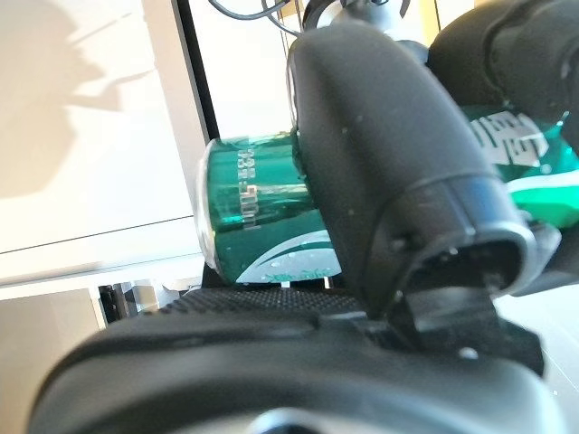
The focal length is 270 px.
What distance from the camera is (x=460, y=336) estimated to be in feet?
0.17

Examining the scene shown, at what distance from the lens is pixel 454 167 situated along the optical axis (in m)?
0.05

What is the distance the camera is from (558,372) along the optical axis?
32.5 cm

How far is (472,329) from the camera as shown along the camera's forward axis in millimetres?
52

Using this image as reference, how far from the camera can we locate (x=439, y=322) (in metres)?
0.05

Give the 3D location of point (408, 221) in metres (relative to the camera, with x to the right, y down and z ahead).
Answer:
(0.022, 0.002, 0.049)

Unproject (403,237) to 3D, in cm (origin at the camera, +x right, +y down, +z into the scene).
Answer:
(2.1, 0.5, 5.0)

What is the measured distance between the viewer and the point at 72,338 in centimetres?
42.7

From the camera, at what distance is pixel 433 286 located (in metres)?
0.06

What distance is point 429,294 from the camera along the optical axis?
5.5 cm
